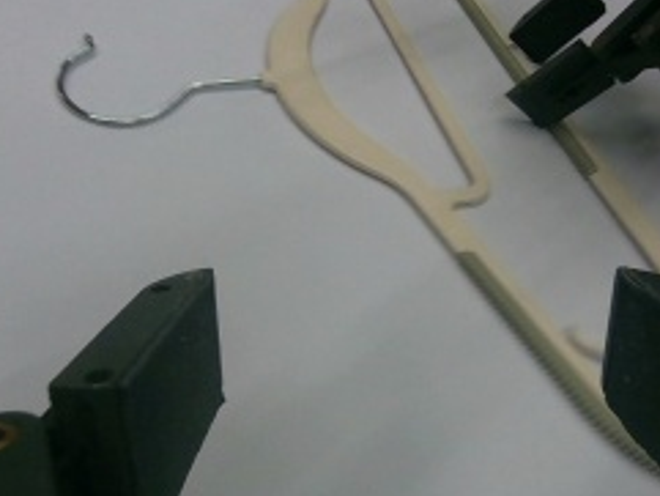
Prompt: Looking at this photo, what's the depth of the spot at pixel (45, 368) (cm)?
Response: Somewhere near 17 centimeters.

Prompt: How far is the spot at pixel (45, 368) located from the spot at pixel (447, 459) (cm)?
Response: Looks like 11 centimeters.

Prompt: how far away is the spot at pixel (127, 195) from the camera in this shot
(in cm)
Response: Its depth is about 21 centimeters.

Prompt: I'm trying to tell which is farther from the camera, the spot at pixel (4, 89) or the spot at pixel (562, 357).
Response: The spot at pixel (4, 89) sits farther back.

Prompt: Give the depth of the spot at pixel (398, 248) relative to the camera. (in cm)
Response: Close to 21 centimeters.

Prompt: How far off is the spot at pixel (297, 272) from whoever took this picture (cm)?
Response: Depth: 20 centimeters.

